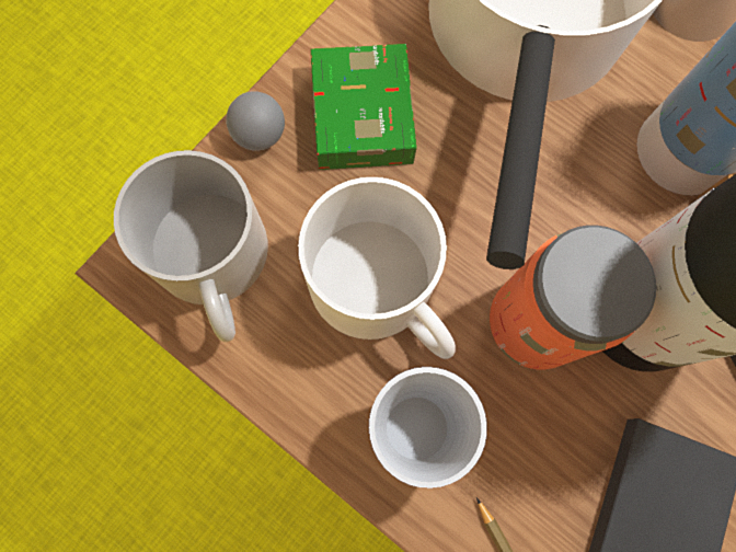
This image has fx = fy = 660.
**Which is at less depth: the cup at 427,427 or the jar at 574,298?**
jar

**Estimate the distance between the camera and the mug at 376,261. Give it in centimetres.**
48.9

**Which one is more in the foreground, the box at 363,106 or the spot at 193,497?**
box at 363,106

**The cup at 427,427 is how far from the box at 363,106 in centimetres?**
23.6

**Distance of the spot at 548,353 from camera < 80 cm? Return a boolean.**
True

